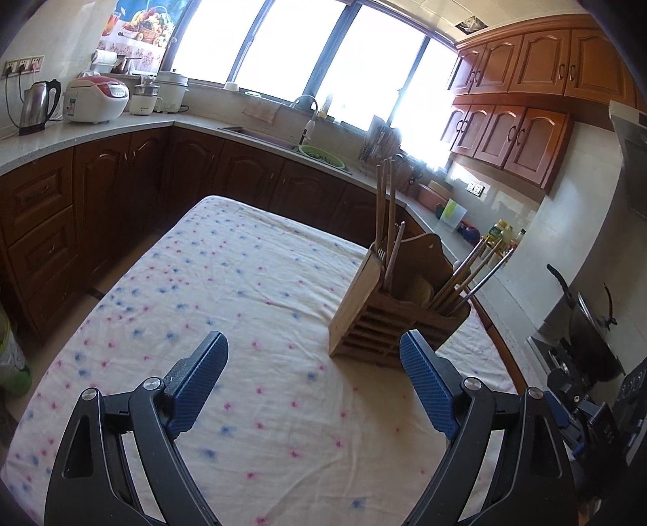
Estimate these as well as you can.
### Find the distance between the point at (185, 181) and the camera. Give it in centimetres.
about 128 cm

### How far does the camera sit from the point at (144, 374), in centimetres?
about 19 cm

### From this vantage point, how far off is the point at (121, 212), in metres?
about 0.98 m

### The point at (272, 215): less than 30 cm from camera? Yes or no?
no

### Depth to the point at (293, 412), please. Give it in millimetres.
about 226 mm

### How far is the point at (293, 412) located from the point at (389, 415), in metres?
about 0.12 m

